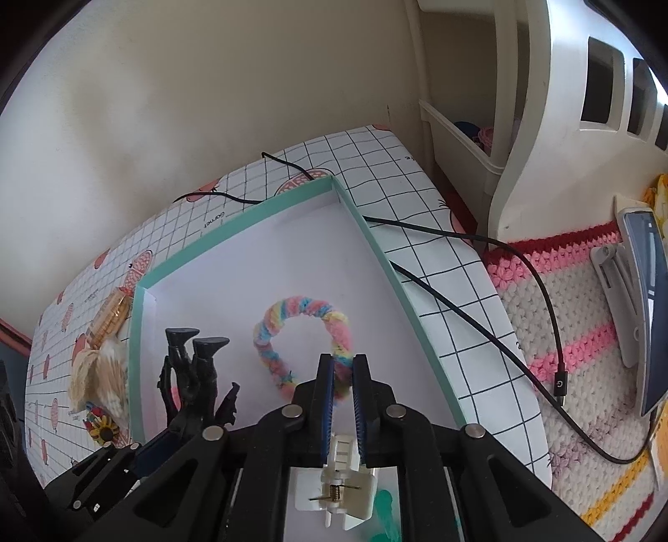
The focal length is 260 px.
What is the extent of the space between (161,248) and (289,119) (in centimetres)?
26.6

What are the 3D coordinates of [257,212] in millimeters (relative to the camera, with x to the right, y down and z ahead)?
(-69, -70, 205)

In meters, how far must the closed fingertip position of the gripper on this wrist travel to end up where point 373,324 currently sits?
0.042

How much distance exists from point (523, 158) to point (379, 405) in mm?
142

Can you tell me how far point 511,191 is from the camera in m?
0.121

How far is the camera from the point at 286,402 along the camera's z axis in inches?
5.91

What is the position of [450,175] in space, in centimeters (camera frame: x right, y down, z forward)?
(17.0, -17.8, 33.0)

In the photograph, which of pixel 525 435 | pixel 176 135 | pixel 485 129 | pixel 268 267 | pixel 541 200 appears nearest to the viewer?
pixel 525 435

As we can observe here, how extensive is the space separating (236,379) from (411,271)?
0.481 ft

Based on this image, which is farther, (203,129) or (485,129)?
(203,129)

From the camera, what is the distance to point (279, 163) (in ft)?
0.958

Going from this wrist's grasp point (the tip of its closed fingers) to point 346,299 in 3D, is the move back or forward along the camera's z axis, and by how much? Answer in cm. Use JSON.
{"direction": "forward", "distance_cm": 4.4}

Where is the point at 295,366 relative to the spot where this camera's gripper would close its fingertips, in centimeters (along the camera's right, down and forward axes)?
(-2.8, 1.1, 3.1)

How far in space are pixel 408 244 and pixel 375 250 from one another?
0.042 meters

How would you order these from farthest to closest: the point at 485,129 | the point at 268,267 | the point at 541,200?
the point at 485,129
the point at 268,267
the point at 541,200

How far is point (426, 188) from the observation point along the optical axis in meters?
0.212

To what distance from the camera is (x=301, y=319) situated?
0.174 metres

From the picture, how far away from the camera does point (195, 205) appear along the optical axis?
30.2 cm

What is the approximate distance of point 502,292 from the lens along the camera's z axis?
15.5cm

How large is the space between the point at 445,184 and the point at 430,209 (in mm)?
263

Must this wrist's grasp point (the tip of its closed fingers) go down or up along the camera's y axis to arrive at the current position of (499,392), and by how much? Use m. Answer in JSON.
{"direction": "down", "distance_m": 0.023}

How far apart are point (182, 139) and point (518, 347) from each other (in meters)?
0.494

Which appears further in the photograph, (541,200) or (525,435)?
(541,200)

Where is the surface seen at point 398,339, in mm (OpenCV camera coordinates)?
(37, 28, 152)

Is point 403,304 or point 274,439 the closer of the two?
point 274,439

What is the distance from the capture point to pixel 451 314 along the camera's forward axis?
0.509 feet

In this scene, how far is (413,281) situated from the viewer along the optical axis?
6.80 inches
